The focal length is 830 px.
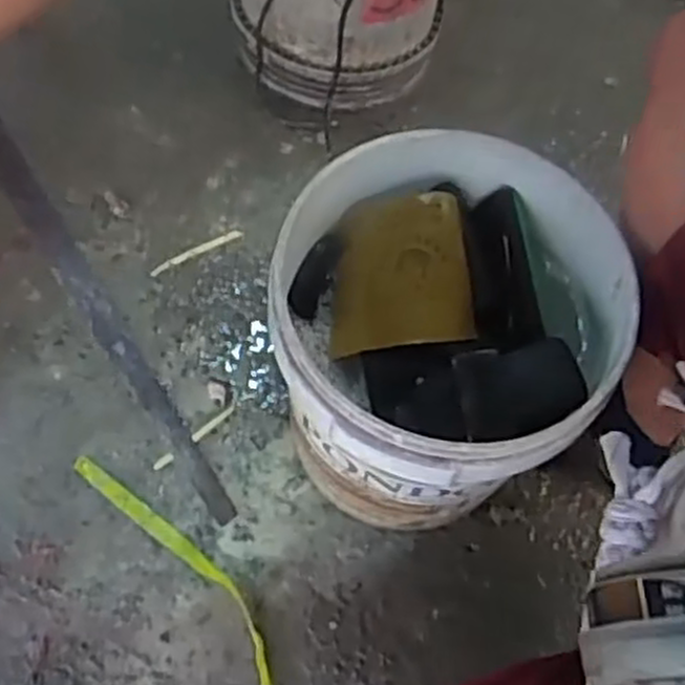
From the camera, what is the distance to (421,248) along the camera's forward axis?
0.75m

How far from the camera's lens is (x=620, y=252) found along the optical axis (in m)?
0.71

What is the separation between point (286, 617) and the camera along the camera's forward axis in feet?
2.82

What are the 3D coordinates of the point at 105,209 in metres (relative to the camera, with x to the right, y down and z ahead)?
(-0.304, -0.171, 1.052)

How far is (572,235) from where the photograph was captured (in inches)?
29.74

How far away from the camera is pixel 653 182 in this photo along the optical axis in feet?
2.05

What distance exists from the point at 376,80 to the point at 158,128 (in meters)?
0.31

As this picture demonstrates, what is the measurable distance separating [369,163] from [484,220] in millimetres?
134

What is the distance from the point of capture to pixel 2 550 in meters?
0.88

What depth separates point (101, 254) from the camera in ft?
3.39

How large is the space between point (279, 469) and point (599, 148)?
2.146ft

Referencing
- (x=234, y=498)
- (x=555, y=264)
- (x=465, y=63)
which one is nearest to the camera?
(x=555, y=264)

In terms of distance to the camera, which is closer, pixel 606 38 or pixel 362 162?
pixel 362 162

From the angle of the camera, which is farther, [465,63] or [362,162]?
[465,63]

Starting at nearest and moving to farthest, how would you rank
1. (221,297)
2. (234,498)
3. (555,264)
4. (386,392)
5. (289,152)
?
(386,392), (555,264), (234,498), (221,297), (289,152)

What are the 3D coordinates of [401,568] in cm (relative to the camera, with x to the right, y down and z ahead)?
(6.3, 24.0, 89.5)

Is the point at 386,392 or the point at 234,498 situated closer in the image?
the point at 386,392

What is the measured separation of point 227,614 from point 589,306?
473mm

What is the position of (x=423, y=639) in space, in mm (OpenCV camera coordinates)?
(83, 303, 864)

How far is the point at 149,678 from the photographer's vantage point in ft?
2.73

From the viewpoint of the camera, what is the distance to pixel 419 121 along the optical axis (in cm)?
119.1

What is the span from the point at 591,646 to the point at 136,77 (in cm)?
105.7

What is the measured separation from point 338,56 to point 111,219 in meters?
0.37
